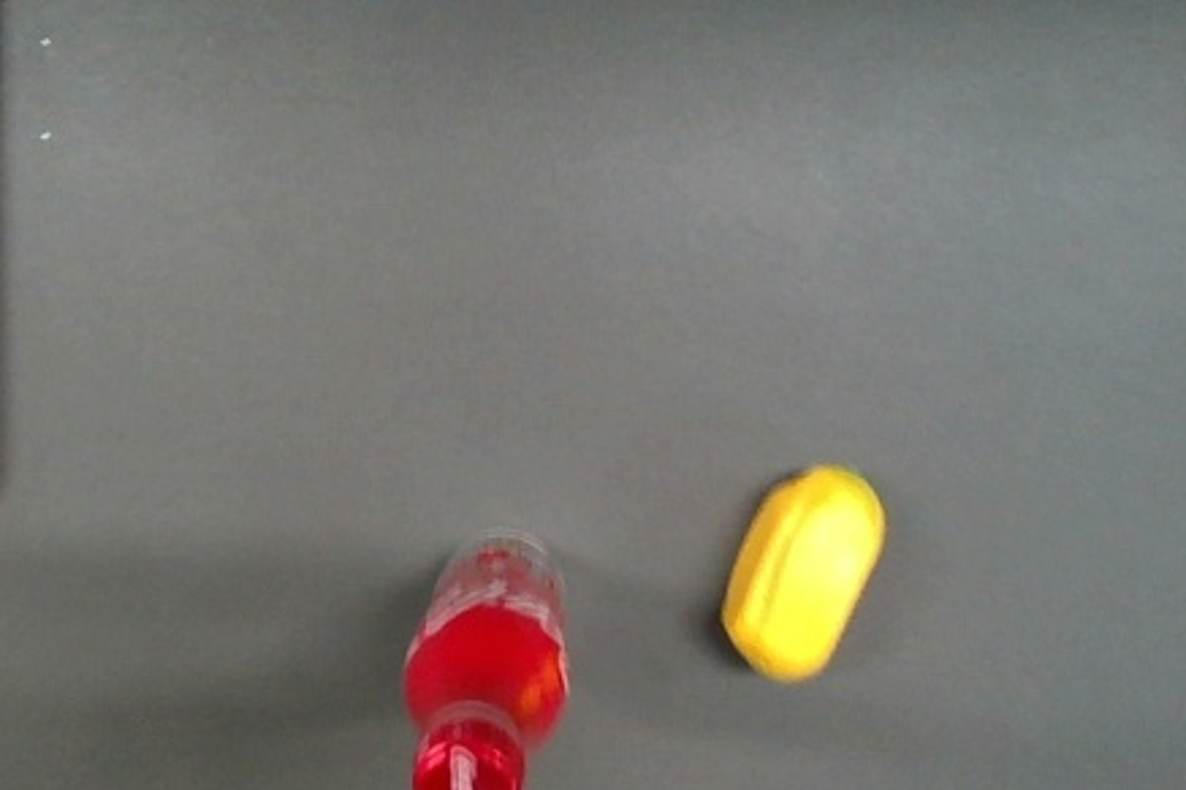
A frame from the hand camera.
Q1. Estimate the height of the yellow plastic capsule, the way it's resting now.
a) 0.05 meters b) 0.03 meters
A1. a

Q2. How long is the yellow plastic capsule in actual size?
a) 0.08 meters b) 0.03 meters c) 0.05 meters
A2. a

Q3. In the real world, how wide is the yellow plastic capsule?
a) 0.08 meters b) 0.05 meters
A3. b

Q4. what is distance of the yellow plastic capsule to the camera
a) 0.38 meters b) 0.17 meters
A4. a

